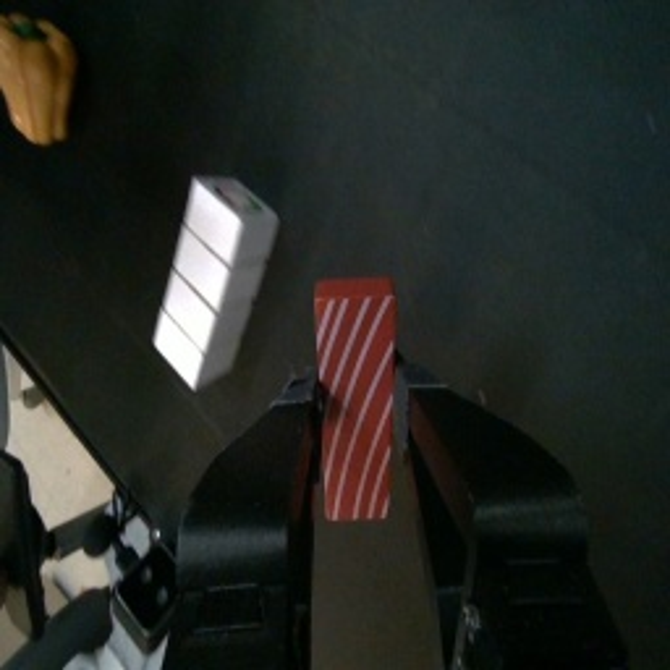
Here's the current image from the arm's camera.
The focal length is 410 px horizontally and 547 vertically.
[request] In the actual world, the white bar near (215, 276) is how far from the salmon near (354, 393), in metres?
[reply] 0.149 m
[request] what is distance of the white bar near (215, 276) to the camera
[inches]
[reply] 9.7 in
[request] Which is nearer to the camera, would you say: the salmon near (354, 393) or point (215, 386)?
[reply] The salmon near (354, 393)
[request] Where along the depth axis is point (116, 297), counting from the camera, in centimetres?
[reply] 34.8 cm
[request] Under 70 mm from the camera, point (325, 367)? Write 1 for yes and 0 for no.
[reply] 0
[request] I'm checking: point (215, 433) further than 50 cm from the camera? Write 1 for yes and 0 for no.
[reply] 0
